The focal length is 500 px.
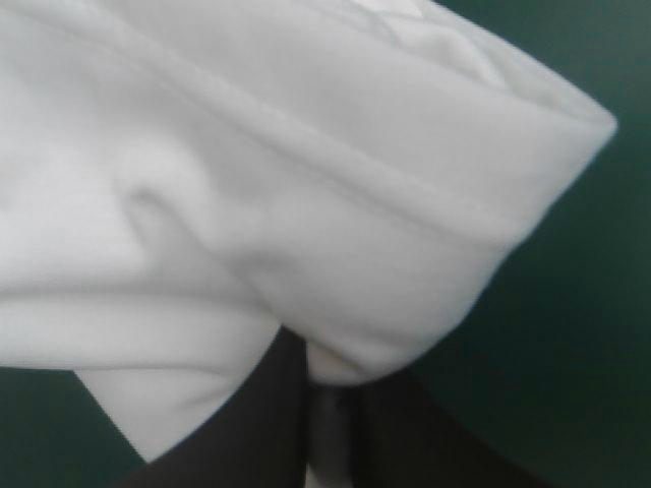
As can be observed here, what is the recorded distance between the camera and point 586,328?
109mm

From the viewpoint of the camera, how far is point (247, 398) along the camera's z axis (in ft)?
0.270

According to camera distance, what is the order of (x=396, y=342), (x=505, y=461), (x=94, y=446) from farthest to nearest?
(x=94, y=446) → (x=396, y=342) → (x=505, y=461)

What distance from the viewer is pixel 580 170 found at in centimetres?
10.5

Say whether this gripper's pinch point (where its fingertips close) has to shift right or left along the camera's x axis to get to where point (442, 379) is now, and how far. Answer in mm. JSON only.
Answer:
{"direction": "right", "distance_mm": 28}

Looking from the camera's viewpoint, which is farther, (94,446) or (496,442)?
(94,446)

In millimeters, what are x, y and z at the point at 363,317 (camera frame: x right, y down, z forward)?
(8, 19, 97)

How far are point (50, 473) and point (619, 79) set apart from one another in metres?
0.232

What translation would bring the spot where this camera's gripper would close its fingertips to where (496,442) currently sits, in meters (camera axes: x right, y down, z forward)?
(0.040, 0.021, -0.002)

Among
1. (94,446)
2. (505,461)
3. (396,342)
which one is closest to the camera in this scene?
(505,461)

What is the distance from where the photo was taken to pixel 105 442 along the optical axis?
0.183 meters

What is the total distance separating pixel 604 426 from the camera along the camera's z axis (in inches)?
4.31

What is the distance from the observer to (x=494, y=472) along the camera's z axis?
62mm

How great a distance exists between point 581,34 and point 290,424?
0.092m

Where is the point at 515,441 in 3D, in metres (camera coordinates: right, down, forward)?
(0.045, 0.052, 0.119)

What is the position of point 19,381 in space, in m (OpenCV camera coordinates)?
(-0.120, 0.064, 0.200)

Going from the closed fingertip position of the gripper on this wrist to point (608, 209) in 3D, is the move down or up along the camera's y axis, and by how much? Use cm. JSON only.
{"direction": "up", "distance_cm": 3.4}

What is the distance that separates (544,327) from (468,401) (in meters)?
0.026

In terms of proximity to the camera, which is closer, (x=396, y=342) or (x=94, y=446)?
(x=396, y=342)

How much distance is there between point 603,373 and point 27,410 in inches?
8.06

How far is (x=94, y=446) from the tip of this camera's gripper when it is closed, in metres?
0.119

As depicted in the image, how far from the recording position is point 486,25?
11.0 centimetres

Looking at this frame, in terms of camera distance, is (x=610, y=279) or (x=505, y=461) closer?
(x=505, y=461)

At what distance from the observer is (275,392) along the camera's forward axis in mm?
84

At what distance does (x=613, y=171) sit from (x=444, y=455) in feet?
0.230

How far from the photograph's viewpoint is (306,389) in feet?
0.309
